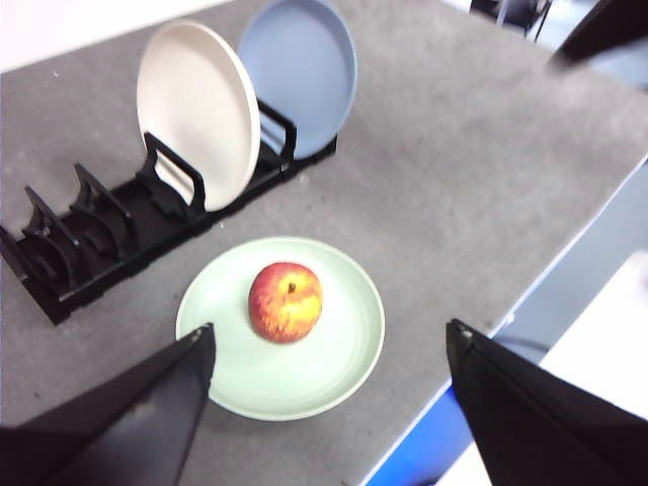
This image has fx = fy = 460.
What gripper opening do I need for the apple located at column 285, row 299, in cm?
6.7 centimetres
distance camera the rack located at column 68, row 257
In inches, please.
18.8 inches
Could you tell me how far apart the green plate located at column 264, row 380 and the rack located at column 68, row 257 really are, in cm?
24.2 centimetres
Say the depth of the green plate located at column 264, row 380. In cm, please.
43.0 centimetres
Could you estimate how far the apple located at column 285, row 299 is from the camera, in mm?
416 millimetres
